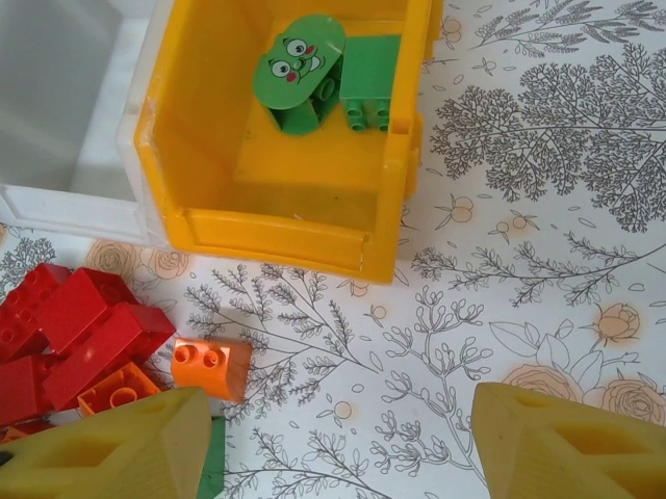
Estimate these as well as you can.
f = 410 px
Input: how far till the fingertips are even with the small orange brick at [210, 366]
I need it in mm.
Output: 88
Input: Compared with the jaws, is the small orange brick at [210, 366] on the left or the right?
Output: left
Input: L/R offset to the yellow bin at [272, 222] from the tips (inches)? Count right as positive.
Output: -1.2
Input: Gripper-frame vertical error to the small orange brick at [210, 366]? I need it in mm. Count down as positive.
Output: 65
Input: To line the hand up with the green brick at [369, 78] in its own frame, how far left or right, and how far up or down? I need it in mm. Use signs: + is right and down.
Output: (18, -63)
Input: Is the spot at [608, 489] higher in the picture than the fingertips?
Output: no
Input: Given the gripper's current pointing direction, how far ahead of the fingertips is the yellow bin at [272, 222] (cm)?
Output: 11.3
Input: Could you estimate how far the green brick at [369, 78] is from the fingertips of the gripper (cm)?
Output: 17.3
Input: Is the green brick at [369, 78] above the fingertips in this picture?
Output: yes
